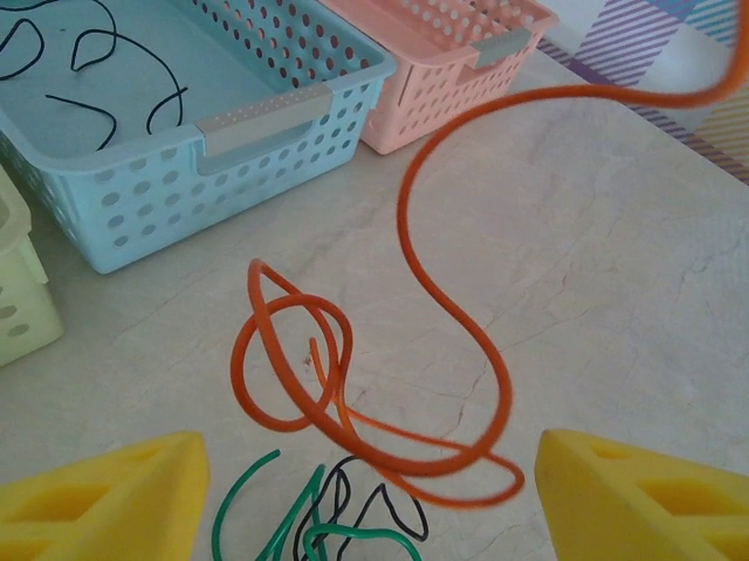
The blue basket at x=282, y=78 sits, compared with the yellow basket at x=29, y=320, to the right in the photo.
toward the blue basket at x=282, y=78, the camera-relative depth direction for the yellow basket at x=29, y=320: farther
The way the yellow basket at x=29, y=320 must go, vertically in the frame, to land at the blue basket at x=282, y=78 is up.
